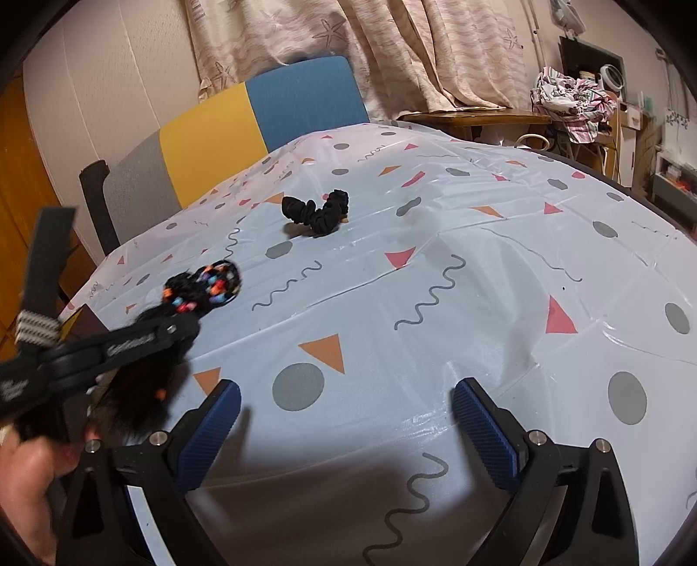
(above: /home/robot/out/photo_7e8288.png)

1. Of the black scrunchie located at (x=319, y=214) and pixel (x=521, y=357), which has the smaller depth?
Pixel (x=521, y=357).
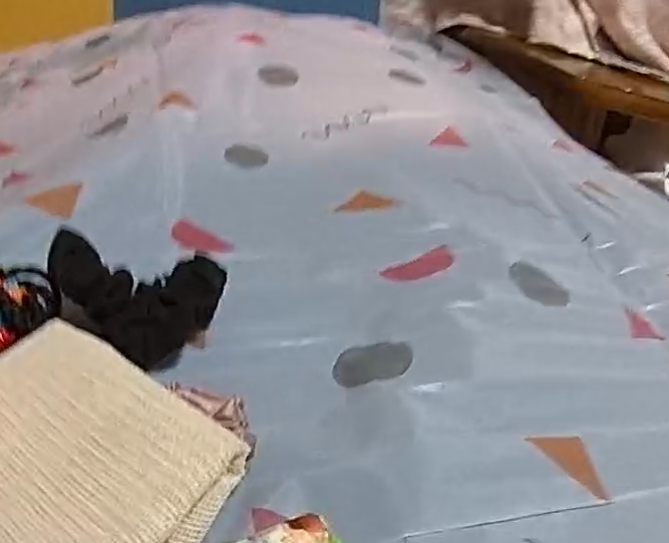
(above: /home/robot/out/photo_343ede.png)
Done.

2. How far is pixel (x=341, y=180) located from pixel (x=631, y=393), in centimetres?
Around 19.9 cm.
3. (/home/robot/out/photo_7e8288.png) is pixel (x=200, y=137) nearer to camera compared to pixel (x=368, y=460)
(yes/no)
No.
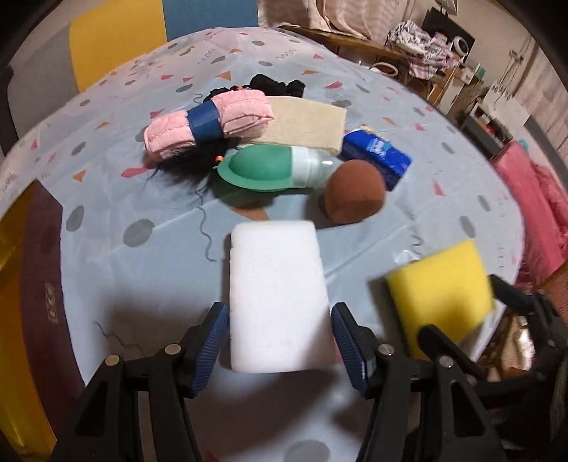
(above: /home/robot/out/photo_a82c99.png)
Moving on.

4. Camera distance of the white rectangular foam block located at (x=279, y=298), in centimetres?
Around 12.1 cm.
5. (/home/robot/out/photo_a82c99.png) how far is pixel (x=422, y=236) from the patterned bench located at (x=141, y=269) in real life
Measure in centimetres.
Around 24.0 cm.
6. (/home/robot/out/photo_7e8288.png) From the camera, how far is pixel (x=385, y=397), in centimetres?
Around 12.0 cm.
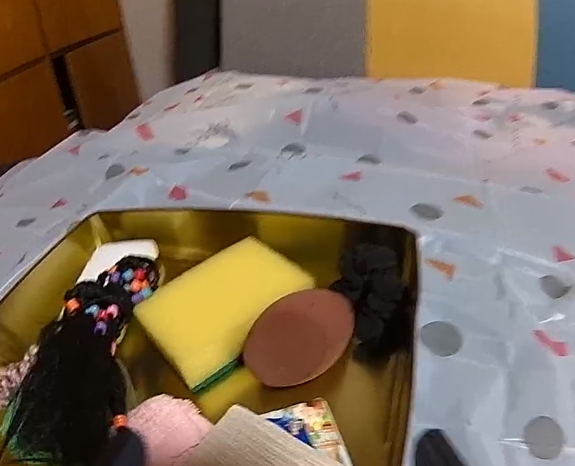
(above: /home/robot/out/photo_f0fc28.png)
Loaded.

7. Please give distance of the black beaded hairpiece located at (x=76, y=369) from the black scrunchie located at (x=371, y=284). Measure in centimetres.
Around 17.1 cm.
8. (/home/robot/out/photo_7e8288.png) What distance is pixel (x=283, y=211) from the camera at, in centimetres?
Around 27.0 cm.
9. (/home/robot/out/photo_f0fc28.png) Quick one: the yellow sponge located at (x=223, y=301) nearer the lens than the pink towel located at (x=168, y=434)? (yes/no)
No.
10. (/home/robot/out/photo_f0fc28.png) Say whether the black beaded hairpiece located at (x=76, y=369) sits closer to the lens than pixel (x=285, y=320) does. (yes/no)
Yes.
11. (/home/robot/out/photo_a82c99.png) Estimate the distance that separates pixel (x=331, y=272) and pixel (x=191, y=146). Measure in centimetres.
Around 16.2 cm.
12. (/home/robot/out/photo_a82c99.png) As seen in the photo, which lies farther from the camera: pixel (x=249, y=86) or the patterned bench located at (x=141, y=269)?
Pixel (x=249, y=86).
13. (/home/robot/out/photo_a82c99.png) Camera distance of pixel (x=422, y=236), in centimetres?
Around 17.3 cm.
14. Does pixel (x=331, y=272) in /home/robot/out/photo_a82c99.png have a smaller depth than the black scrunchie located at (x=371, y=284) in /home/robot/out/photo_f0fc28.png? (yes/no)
Yes.
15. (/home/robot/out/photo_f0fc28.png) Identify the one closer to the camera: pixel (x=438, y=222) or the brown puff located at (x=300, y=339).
The brown puff located at (x=300, y=339).
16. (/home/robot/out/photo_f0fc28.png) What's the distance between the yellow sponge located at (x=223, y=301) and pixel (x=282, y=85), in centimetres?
Around 62.2 cm.
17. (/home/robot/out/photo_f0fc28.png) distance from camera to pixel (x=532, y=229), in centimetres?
Around 36.8 cm.
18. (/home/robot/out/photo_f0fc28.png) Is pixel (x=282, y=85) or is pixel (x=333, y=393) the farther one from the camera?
Pixel (x=282, y=85).
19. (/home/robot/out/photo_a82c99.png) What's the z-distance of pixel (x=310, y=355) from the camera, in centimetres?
Around 10.7 cm.
